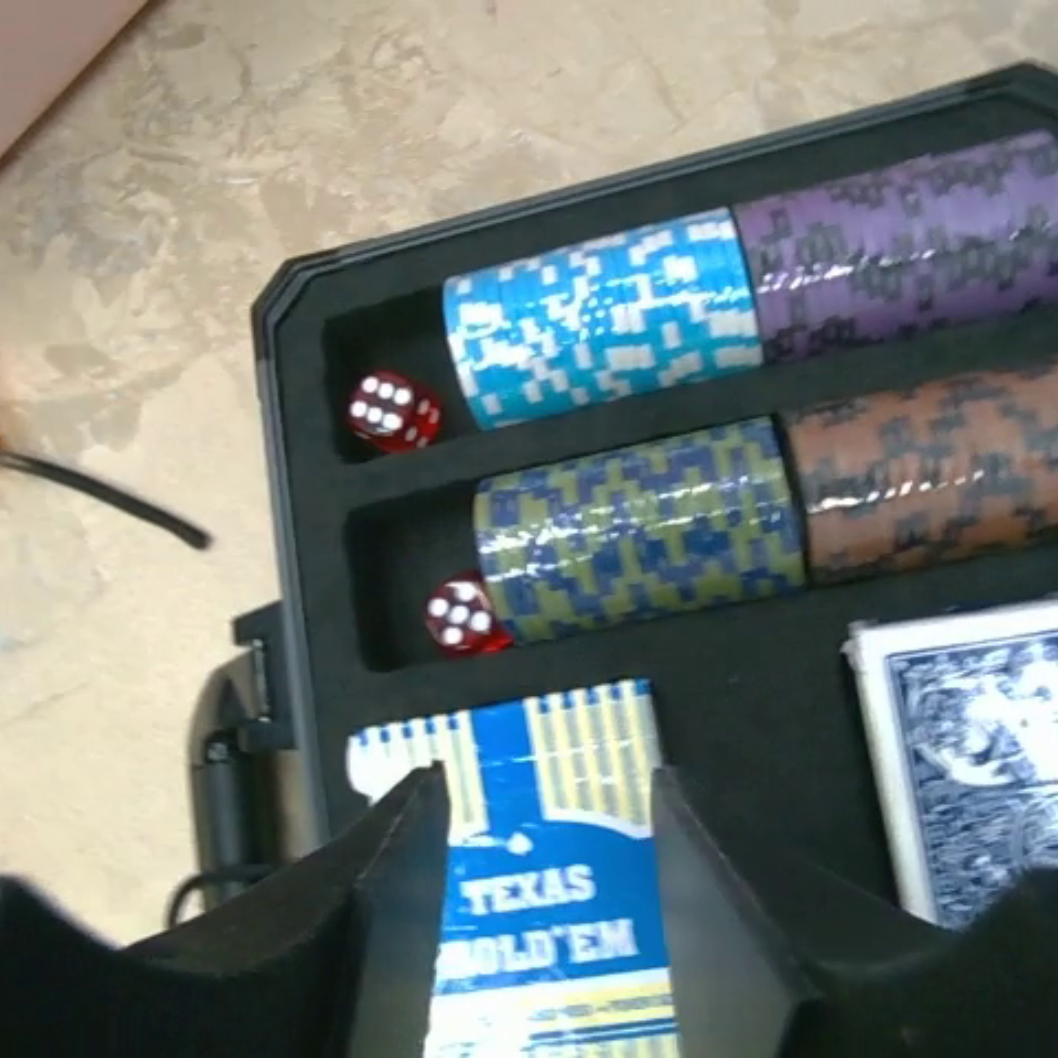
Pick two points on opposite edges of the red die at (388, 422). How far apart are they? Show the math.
Physical size ≈ 1.8 cm
Edge pixels: (375, 446), (411, 383)
Apparent size = √((411 − 375)² + (446 − 383)²) = 73 px
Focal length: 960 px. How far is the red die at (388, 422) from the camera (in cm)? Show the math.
Depth = focal length × physical size ÷ apparent size = 960 × 1.8 ÷ 73 = 23.7 cm
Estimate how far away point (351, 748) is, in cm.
21.7
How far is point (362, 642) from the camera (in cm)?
22.7
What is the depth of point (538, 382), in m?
0.218
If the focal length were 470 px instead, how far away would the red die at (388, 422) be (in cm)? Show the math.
Depth = focal length × physical size ÷ apparent size = 470 × 1.8 ÷ 73 = 11.6 cm
